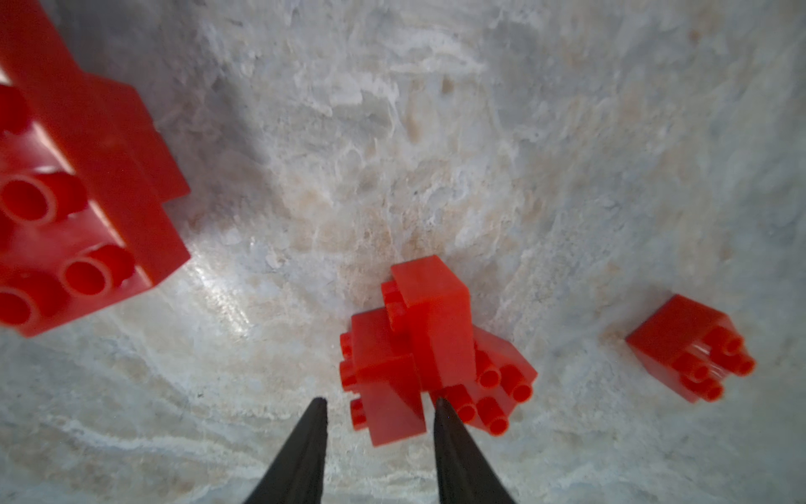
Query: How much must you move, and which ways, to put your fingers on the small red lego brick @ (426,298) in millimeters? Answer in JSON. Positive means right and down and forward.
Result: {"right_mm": 11, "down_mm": -39, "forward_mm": 7}
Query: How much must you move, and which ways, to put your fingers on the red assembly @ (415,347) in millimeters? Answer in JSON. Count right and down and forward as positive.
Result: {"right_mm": 9, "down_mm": -24, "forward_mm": 4}
